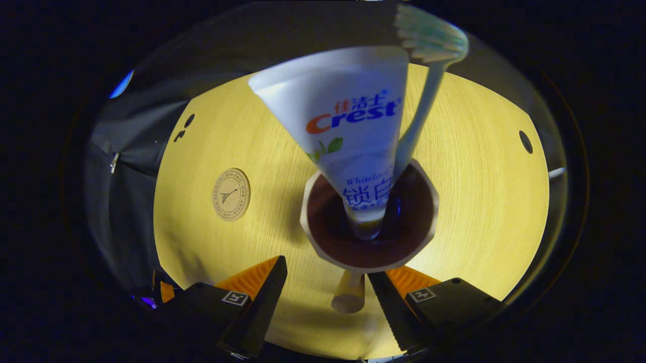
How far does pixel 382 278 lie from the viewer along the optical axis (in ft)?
0.307

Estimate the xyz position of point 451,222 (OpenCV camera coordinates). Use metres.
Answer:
(0.151, 0.049, 0.142)

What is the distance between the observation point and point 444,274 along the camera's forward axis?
0.131 metres

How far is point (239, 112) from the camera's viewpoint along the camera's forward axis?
0.838 feet

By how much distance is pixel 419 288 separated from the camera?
0.069 metres

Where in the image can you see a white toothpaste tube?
(348, 126)

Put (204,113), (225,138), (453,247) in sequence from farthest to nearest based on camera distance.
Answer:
(204,113), (225,138), (453,247)

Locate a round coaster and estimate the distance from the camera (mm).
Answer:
[230, 194], 226 mm

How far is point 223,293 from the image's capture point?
61 millimetres

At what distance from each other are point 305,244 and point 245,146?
0.191 metres

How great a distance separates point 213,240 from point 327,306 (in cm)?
22.3

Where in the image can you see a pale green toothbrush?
[427,101]

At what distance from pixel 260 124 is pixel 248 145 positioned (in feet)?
0.145

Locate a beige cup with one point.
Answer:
(323, 255)

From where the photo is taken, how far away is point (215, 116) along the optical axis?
28.1 cm

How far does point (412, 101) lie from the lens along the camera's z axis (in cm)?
17.6

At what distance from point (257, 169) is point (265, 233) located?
10.2 centimetres

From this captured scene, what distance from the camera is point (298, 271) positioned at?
0.180 m

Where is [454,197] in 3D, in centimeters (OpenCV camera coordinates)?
(15.5, 1.6, 14.6)

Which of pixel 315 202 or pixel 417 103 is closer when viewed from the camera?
pixel 315 202

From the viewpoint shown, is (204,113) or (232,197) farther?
(204,113)
